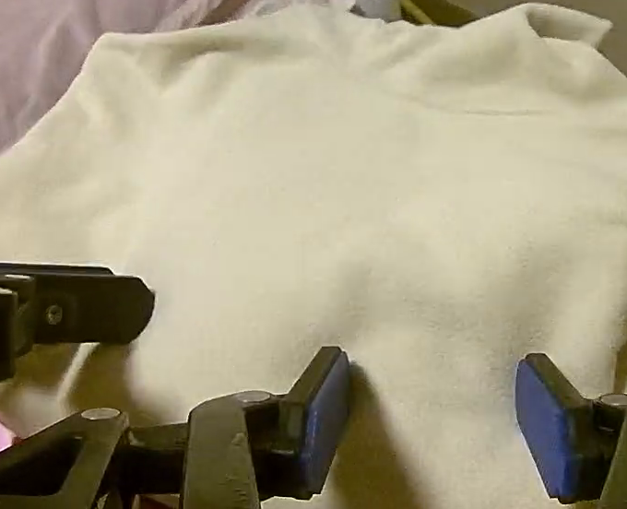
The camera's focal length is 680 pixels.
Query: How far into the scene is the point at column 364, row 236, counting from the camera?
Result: 16.6 cm
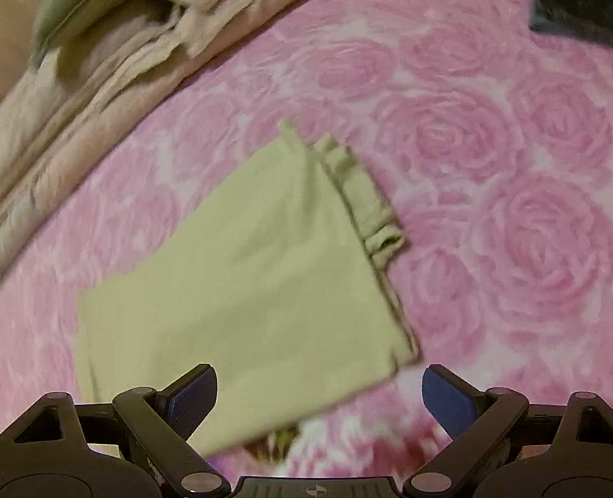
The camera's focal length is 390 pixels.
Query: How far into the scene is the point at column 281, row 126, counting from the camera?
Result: 37.5 cm
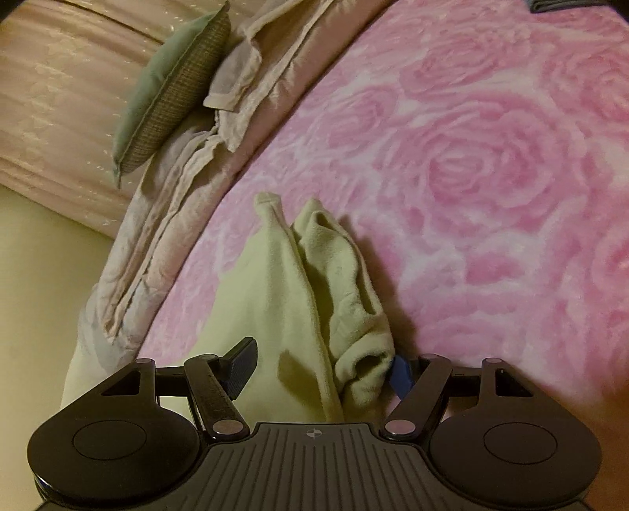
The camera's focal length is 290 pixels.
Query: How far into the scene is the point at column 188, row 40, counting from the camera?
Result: 34.8 cm
